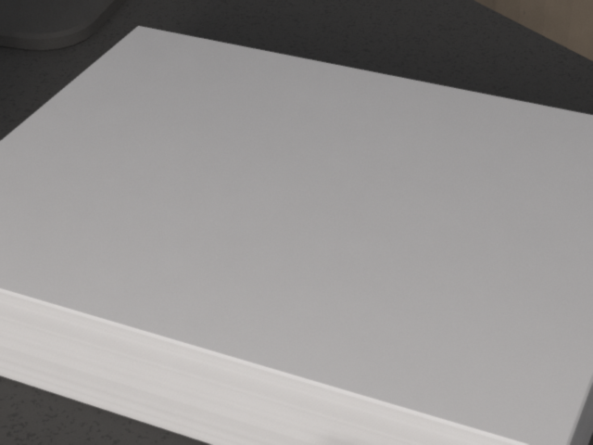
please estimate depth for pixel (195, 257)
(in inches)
around 16.0in
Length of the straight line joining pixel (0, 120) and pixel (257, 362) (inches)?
around 9.8in
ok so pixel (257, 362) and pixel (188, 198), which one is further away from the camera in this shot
pixel (188, 198)
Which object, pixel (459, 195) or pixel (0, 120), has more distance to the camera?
pixel (0, 120)
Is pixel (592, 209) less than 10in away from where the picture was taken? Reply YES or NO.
NO
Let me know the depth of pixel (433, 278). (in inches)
around 15.6in
